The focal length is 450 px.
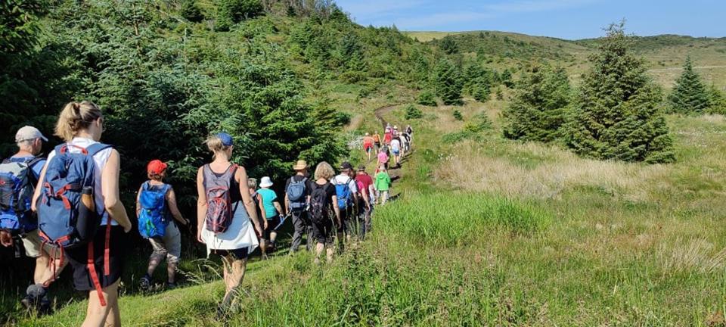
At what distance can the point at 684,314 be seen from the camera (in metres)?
3.85

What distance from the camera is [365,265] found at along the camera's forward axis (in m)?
4.15

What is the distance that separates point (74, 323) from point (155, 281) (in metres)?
2.04

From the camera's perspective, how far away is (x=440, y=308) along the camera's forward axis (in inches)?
134

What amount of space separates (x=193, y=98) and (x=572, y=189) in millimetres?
10761

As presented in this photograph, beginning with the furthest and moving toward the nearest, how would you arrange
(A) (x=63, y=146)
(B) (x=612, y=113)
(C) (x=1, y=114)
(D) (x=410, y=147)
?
(D) (x=410, y=147) > (B) (x=612, y=113) > (C) (x=1, y=114) > (A) (x=63, y=146)

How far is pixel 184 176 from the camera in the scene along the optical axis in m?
8.10

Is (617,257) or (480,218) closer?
(617,257)

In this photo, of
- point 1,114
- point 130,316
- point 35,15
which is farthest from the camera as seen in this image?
point 35,15

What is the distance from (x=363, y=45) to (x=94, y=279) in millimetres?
73571

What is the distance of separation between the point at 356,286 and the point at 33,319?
290cm

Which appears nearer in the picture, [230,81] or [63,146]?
[63,146]

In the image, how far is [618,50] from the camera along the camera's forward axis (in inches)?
702

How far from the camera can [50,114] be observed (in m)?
6.52

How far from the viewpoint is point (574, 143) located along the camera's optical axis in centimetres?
1881

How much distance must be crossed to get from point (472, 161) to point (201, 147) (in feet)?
34.3

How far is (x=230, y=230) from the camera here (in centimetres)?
445

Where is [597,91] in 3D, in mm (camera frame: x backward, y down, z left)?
(-18078, -2928, -9521)

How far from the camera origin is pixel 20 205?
439cm

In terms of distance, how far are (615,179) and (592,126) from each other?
17.9ft

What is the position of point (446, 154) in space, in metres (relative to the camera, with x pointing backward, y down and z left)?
(-19.34, -0.41, -3.63)

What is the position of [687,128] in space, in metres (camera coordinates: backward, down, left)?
(-26.64, -2.10, -19.41)
